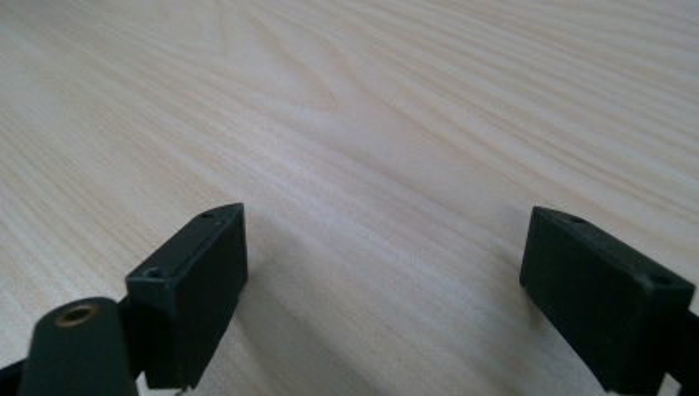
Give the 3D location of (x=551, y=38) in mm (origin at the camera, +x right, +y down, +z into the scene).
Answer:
(88, -69, 155)

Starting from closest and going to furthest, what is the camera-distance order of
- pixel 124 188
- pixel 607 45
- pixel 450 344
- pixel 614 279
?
pixel 614 279 → pixel 450 344 → pixel 124 188 → pixel 607 45

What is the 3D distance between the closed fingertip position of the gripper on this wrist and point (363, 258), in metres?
0.01

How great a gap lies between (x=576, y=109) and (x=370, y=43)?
8.6 centimetres

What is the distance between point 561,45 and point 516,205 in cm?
8.6

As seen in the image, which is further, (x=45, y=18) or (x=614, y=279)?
(x=45, y=18)

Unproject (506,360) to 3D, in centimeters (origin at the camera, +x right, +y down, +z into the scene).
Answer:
(4.1, 4.2, 9.2)

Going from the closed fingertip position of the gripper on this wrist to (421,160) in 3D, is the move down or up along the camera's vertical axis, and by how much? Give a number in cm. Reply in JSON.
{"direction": "up", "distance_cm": 1.9}

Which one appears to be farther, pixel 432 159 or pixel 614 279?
pixel 432 159

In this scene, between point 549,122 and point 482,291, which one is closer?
point 482,291

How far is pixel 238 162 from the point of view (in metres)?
0.12

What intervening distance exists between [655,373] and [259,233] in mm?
96

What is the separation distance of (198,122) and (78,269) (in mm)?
61

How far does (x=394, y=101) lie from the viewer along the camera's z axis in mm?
137

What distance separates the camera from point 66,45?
6.00 inches

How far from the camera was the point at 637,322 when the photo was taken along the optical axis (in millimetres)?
60

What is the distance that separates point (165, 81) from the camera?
5.58 inches

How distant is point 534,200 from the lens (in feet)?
0.38

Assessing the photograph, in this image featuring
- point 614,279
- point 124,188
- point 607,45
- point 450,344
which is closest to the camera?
point 614,279

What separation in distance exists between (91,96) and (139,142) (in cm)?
3.4

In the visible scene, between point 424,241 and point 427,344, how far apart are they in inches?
1.15

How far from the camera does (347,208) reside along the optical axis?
11.4cm

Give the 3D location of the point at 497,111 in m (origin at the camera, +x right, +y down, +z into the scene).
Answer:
(0.056, -0.033, 0.135)

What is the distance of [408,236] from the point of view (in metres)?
0.11

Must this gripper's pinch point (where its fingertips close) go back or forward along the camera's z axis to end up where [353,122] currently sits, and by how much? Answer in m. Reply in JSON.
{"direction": "forward", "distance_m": 0.019}

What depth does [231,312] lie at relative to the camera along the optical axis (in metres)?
0.09

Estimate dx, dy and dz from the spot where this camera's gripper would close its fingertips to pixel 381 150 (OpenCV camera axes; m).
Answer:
(0.003, -0.023, 0.013)
